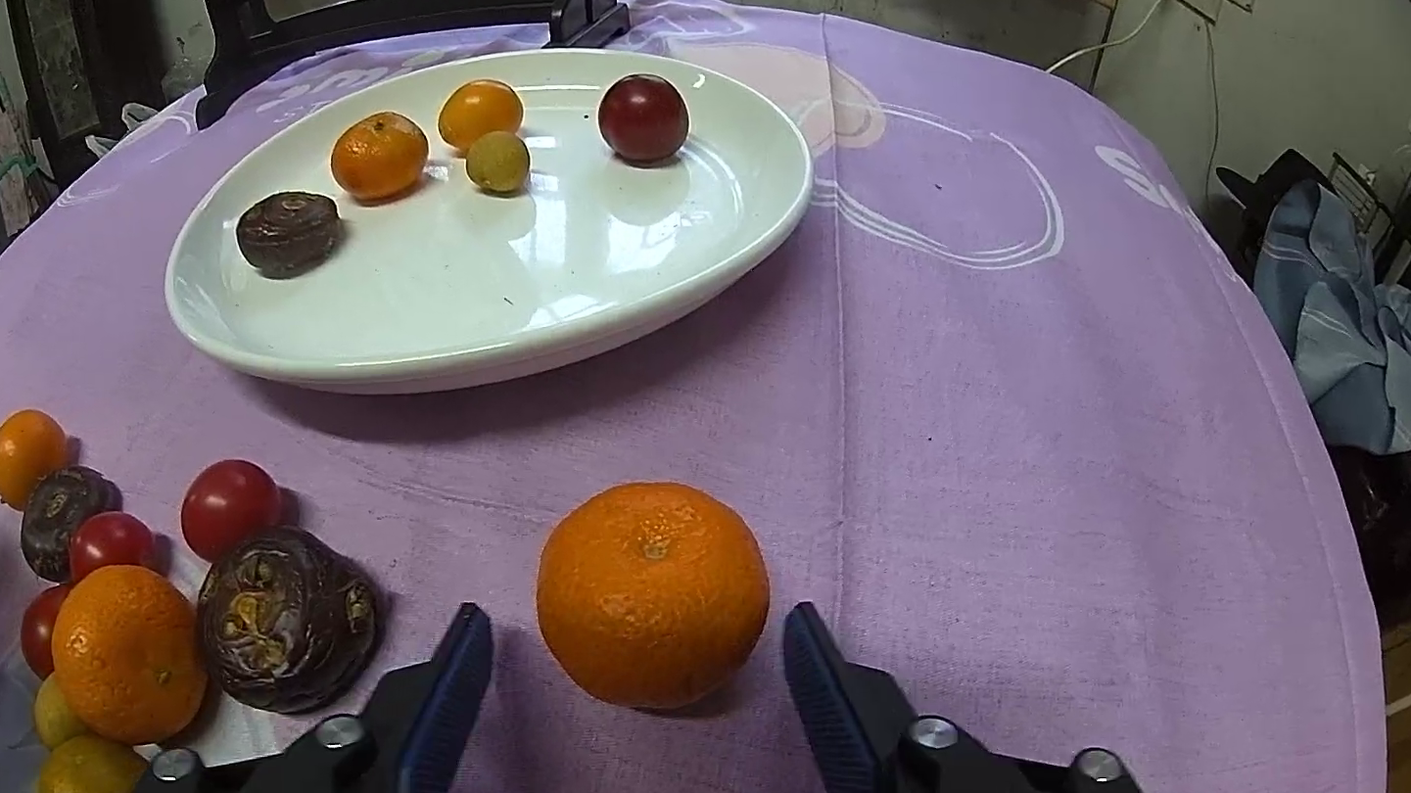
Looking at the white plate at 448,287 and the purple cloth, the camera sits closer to the purple cloth.
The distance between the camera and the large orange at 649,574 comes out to 4in.
